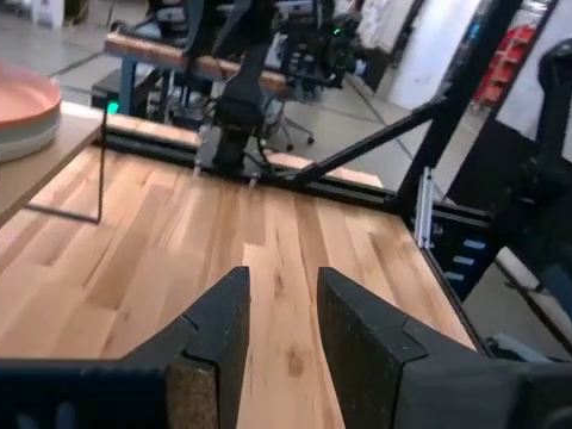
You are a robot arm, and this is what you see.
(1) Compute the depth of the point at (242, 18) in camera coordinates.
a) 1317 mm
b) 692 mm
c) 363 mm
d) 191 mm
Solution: c
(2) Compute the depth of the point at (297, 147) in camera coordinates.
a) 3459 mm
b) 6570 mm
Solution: a
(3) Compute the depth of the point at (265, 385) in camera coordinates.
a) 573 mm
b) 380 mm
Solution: b
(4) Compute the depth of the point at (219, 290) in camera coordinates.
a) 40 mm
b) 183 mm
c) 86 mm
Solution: c
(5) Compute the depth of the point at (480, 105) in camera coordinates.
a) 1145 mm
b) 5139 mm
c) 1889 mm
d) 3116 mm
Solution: b
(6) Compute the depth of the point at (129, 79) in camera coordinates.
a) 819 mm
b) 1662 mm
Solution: b
